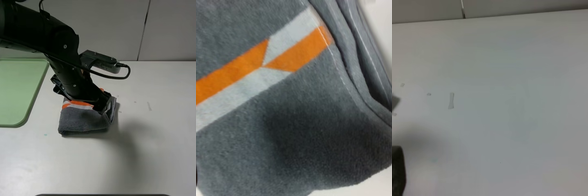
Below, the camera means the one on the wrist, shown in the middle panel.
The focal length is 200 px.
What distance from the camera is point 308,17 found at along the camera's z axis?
0.563ft

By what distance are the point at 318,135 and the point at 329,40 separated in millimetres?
83

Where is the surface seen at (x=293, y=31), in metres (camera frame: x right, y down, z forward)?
(-0.001, -0.057, 0.172)

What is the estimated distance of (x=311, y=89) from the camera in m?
0.177

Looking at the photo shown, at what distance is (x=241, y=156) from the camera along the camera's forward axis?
17.6 centimetres

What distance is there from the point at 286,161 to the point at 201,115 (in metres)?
0.083

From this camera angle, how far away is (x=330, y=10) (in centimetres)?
17.4

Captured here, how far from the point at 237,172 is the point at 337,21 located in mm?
156

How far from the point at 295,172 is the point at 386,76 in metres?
0.117

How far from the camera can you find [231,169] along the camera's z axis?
0.575 feet

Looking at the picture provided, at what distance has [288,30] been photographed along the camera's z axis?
0.562ft

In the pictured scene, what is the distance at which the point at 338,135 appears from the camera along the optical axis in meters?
0.177

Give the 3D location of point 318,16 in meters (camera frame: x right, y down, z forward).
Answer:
(0.021, -0.070, 0.173)

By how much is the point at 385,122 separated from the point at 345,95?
0.130 feet

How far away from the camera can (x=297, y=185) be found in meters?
0.177

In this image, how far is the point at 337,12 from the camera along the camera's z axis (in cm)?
17.4

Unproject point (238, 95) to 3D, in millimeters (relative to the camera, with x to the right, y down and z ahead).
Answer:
(-48, -2, 173)
